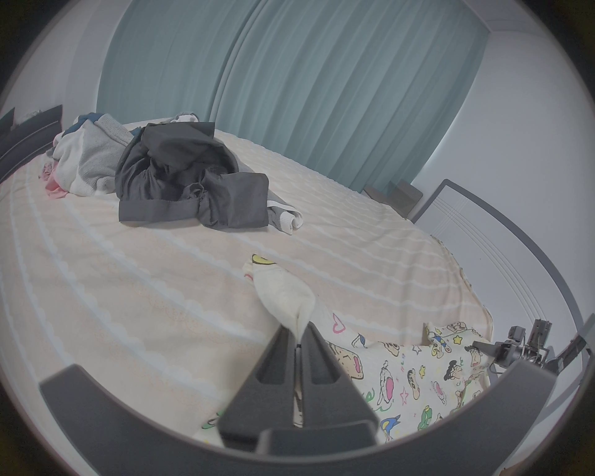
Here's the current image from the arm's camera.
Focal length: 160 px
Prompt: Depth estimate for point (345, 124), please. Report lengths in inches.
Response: 39.8in

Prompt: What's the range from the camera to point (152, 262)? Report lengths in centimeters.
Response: 17.8cm

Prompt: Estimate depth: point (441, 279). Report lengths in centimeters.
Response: 40.3cm

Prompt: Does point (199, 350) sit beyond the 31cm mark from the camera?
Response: no

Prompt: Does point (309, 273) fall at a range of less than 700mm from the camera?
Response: yes

